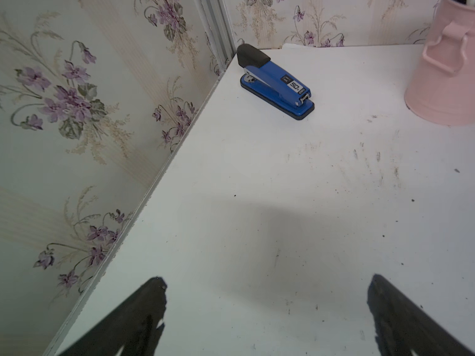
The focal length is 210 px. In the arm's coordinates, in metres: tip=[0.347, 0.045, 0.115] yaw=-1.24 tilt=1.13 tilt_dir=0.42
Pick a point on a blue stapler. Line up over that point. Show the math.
Blue stapler: at (275, 81)
Going straight down, the gripper lands at: (290, 309)
Gap right in the picture ~ 0.002 m
Gap up in the picture ~ 0.249 m
Picture right, in the arm's axes = (cos(yaw), sin(yaw)) = (cos(-1.24), sin(-1.24)) = (0.325, -0.946)
Picture up, in the arm's axes = (-sin(yaw), cos(yaw)) = (0.946, 0.325)
Move = gap right * picture right + gap up * picture up = 0.002 * (0.325, -0.946) + 0.249 * (0.946, 0.325) = (0.236, 0.079) m
Goal = tip + move = (0.347, 0.045) + (0.236, 0.079) = (0.583, 0.124) m
Distance to move = sqrt(0.236**2 + 0.079**2) = 0.249 m
Already lined up (within 0.02 m)? 0.249 >= 0.02, so no
